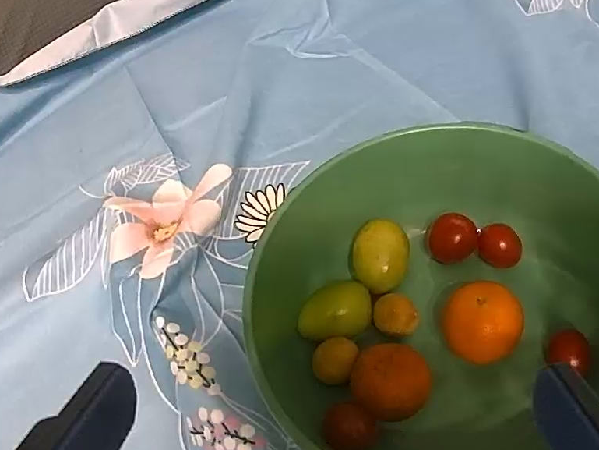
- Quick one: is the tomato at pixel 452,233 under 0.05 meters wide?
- yes
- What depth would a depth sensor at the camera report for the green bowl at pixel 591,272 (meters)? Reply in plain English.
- The green bowl at pixel 591,272 sits about 0.253 meters away.
